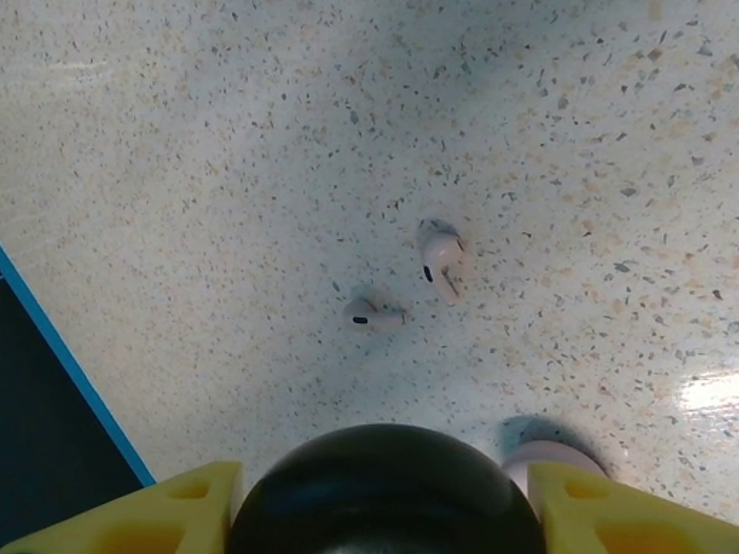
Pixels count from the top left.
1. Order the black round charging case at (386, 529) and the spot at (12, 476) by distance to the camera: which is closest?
the black round charging case at (386, 529)
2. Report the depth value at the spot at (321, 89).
23.4 cm
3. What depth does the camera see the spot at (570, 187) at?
18.6 cm
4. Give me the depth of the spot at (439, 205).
22.1 cm
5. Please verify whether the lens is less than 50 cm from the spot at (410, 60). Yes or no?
yes
